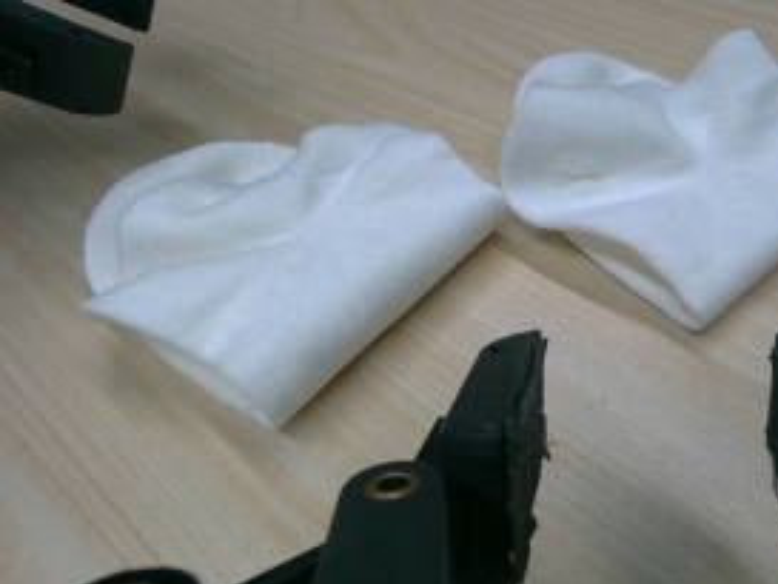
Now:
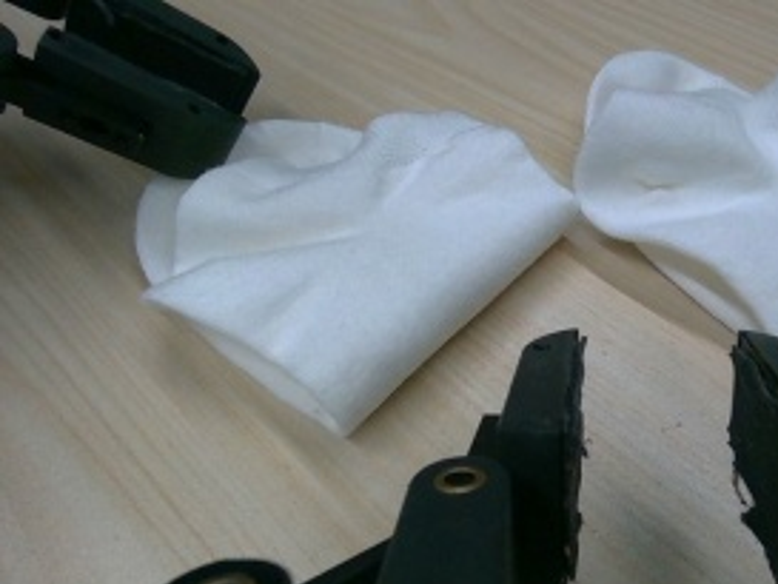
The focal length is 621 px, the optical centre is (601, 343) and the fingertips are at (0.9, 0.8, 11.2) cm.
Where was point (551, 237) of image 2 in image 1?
[481, 232]
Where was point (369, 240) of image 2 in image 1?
[299, 244]
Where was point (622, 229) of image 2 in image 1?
[547, 218]
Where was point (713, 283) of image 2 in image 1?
[636, 263]
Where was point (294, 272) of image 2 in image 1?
[226, 276]
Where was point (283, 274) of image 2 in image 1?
[215, 280]
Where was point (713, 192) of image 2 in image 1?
[638, 178]
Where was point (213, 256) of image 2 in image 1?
[151, 267]
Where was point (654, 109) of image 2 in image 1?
[571, 102]
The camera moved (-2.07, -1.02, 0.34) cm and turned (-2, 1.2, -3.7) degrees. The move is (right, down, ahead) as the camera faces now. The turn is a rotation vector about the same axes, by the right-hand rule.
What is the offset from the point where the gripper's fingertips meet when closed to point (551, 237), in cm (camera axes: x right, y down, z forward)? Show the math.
Same point in image 1: (481, 232)
Lens distortion: small
With the camera's turn undone = (481, 232) rotated by (2, -1.2, 3.7) degrees = (475, 201)
Shift in x = 475 - 551 = -76 px
Pixels from centre = 475 - 601 = -126 px
Depth = (focal length * move right - pixels from centre * move ahead) / shift = (621 * (-2.07) - (-126) * 0.34) / (-76) = (-1285.47 - (-42.84)) / (-76) = -1242.63 / (-76) = 16.4 cm
Right of the camera = (x - centre x) * depth / focal length = (551 - 601) * 16.4 / 621 = -1.3 cm
Down from the camera = (y - centre y) * depth / focal length = (237 - 343) * 16.4 / 621 = -2.8 cm
From the fingertips = (right, down, depth) - fingertips = (-1.3, -2.8, 16.4) - (0.9, 0.8, 11.2) = (-2.2, -3.6, 5.2) cm
Would closing now pinch that exact spot? no
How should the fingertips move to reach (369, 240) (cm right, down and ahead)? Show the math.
Same point in image 1: (299, 244)
Lens distortion: small
With the camera's turn undone = (299, 244) rotated by (2, -1.2, 3.7) degrees = (289, 200)
Shift in x = 289 - 369 = -80 px
Pixels from centre = 289 - 601 = -312 px
Depth = (focal length * move right - pixels from centre * move ahead) / shift = (621 * (-2.07) - (-312) * 0.34) / (-80) = (-1285.47 - (-106.08)) / (-80) = -1179.39 / (-80) = 14.7 cm
Right of the camera = (x - centre x) * depth / focal length = (369 - 601) * 14.7 / 621 = -5.5 cm
Down from the camera = (y - centre y) * depth / focal length = (240 - 343) * 14.7 / 621 = -2.4 cm
From the fingertips = (right, down, depth) - fingertips = (-5.5, -2.4, 14.7) - (0.9, 0.8, 11.2) = (-6.4, -3.2, 3.5) cm
Would closing now pinch that exact spot? no
